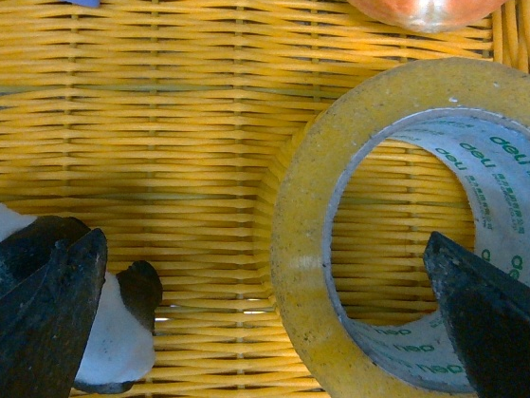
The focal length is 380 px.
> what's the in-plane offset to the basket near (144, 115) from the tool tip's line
43 mm left; 12 mm up
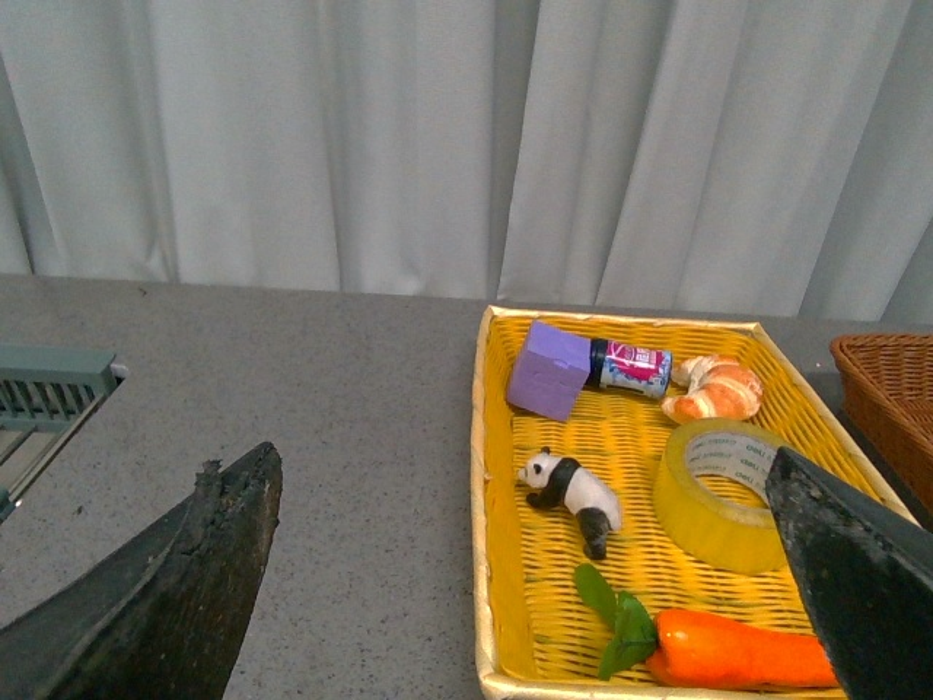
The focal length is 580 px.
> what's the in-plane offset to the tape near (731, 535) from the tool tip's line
170 mm right; 233 mm down
